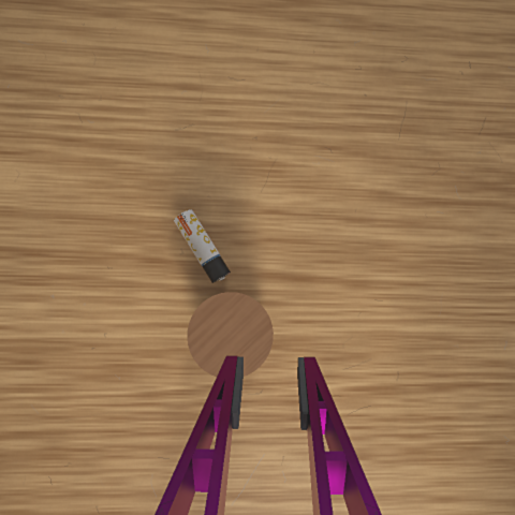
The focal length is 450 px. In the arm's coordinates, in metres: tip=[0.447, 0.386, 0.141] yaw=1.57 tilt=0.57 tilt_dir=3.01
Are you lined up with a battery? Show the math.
Battery: at (202, 246)
Spot straight below the gripper: (255, 337)
Offset right in the picture ≈ -0.034 m
Offset up in the picture ≈ 0.055 m
Picture right, in the arm's axes = (cos(yaw), sin(yaw)) = (cos(1.57), sin(1.57)) = (0.001, 1.000)
Picture up, in the arm's axes = (-sin(yaw), cos(yaw)) = (-1.000, 0.001)
Move = offset right * picture right + offset up * picture up = -0.034 * (0.001, 1.000) + 0.055 * (-1.000, 0.001) = (-0.055, -0.034) m
Goal = tip + move = (0.447, 0.386) + (-0.055, -0.034) = (0.392, 0.352) m
Distance to move = sqrt((-0.055)^2 + (-0.034)^2) = 0.065 m
Lined up (within 0.02 m)? 0.065 >= 0.02, so no
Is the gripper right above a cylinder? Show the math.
Cylinder: at (230, 332)
Spot straight below the gripper: (255, 337)
Offset right in the picture ≈ -0.014 m
Offset up in the picture ≈ 0.003 m
Picture right, in the arm's axes = (cos(yaw), sin(yaw)) = (cos(1.57), sin(1.57)) = (0.001, 1.000)
Picture up, in the arm's axes = (-sin(yaw), cos(yaw)) = (-1.000, 0.001)
Move = offset right * picture right + offset up * picture up = -0.014 * (0.001, 1.000) + 0.003 * (-1.000, 0.001) = (-0.003, -0.014) m
Goal = tip + move = (0.447, 0.386) + (-0.003, -0.014) = (0.444, 0.372) m
Distance to move = sqrt((-0.003)^2 + (-0.014)^2) = 0.014 m
Lined up (within 0.02 m)? 0.014 < 0.02, so yes
